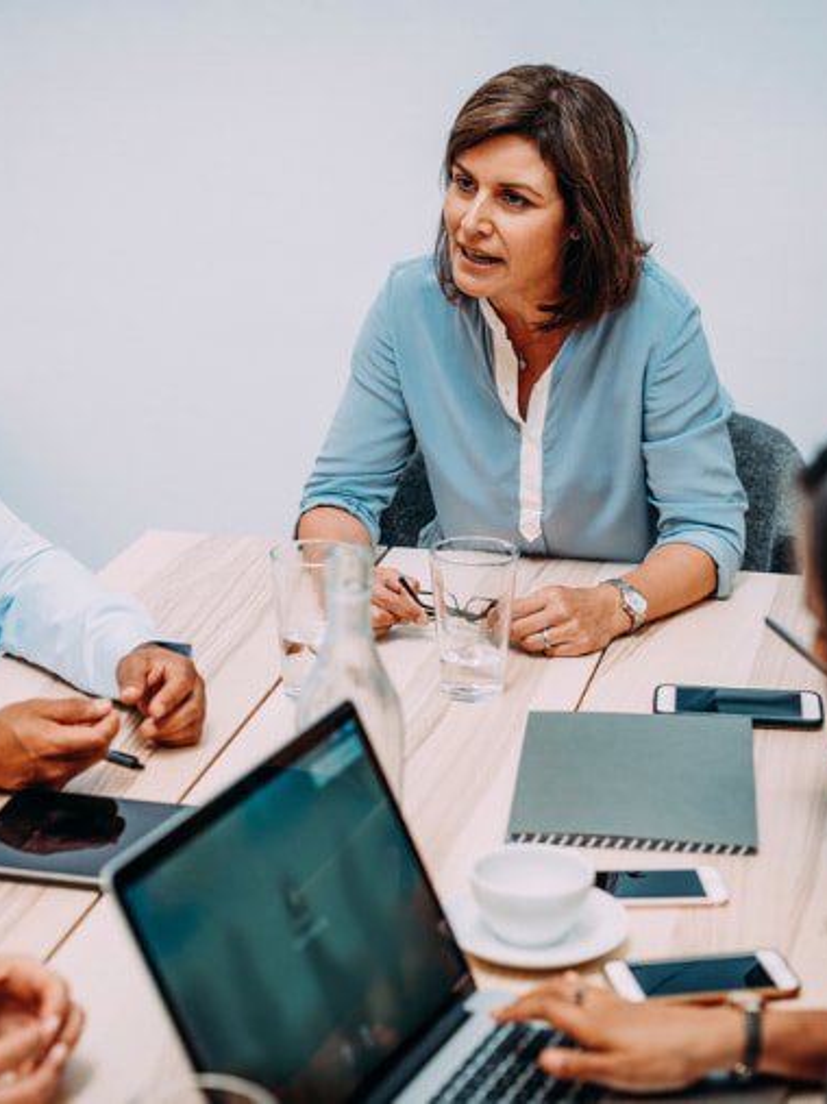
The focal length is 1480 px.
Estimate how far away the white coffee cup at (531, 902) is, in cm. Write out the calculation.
Endpoints: (470, 886), (593, 886)
True size ≈ 10.1 cm
Apparent size = 593 - 470 = 123 px
Depth = focal length × true size / apparent size = 1480 × 10.1 / 123 = 121.5 cm
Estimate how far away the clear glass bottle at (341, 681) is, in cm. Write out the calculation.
Endpoints: (333, 544), (401, 796)
True size ≈ 23.6 cm
Apparent size = √((401 - 333)² + (796 - 544)²) = 261 px
Depth = focal length × true size / apparent size = 1480 × 23.6 / 261 = 133.8 cm
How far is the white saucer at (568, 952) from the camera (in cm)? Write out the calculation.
Endpoints: (453, 932), (629, 928)
True size ≈ 14.7 cm
Apparent size = √((629 - 453)² + (932 - 928)²) = 176 px
Depth = focal length × true size / apparent size = 1480 × 14.7 / 176 = 123.6 cm
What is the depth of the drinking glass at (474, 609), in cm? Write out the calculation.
Endpoints: (473, 536), (473, 702)
True size ≈ 19.0 cm
Apparent size = 702 - 536 = 166 px
Depth = focal length × true size / apparent size = 1480 × 19.0 / 166 = 169.4 cm
